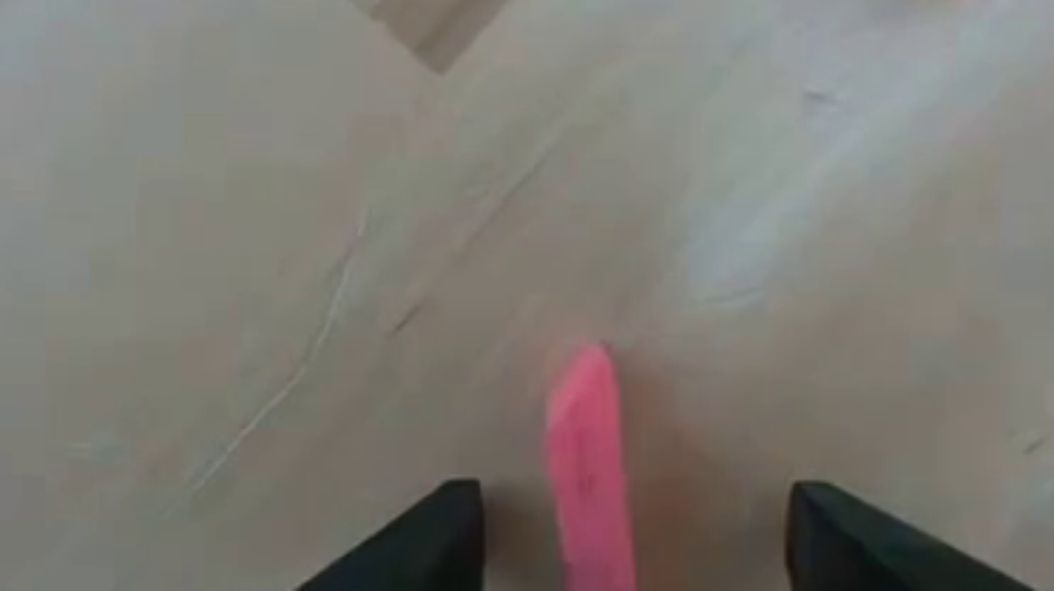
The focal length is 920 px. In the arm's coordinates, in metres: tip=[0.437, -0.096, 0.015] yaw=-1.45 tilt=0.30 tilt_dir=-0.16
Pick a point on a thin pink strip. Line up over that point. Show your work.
Thin pink strip: at (598, 583)
Where the gripper would land: (637, 518)
Error right in the image ≈ -0.006 m
Error up in the image ≈ -0.003 m
Image right, in the arm's axes = (cos(yaw), sin(yaw)) = (cos(-1.45), sin(-1.45)) = (0.121, -0.993)
Image up, in the arm's axes = (-sin(yaw), cos(yaw)) = (0.993, 0.121)
Move = error right * image right + error up * image up = -0.006 * (0.121, -0.993) + (-0.003) * (0.993, 0.121) = (-0.004, 0.006) m
Goal = tip + move = (0.437, -0.096) + (-0.004, 0.006) = (0.433, -0.090) m
Distance to move = sqrt((-0.004)^2 + 0.006^2) = 0.007 m
Lined up before moving (within 0.02 m)? 0.007 < 0.02, so yes
